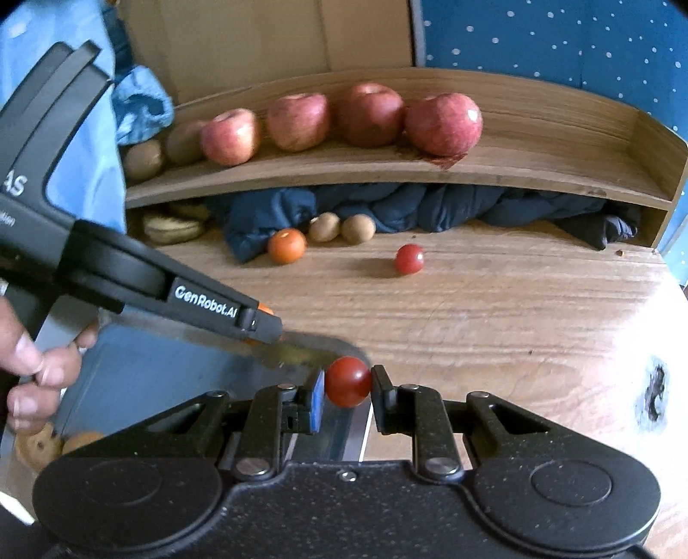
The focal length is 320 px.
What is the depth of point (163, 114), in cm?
28.3
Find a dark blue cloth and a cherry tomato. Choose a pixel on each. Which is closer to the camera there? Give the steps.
Dark blue cloth: pixel (249, 218), depth ≈ 29.5 cm
Cherry tomato: pixel (347, 377), depth ≈ 13.8 cm
Depths: 13.8 < 29.5
Closer: cherry tomato
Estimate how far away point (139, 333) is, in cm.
25.0
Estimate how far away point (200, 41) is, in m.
0.261
